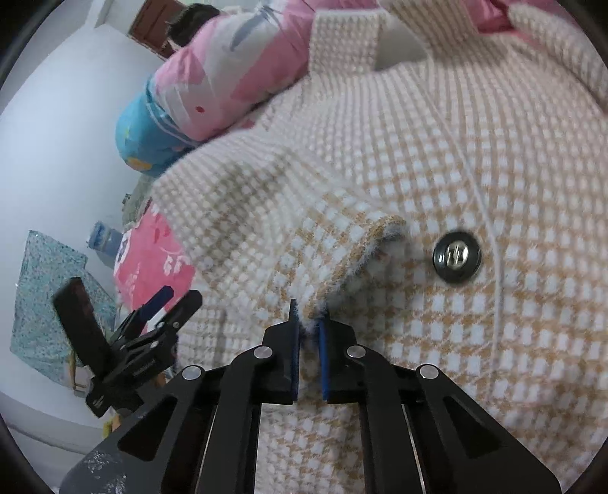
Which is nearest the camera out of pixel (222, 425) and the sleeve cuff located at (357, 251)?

Pixel (222, 425).

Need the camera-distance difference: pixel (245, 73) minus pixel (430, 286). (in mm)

213mm.

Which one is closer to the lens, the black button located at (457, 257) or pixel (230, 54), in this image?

The black button located at (457, 257).

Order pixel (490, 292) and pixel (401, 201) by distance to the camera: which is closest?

Pixel (490, 292).

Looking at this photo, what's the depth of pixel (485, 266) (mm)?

112mm.

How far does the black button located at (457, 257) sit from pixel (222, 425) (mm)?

135mm.

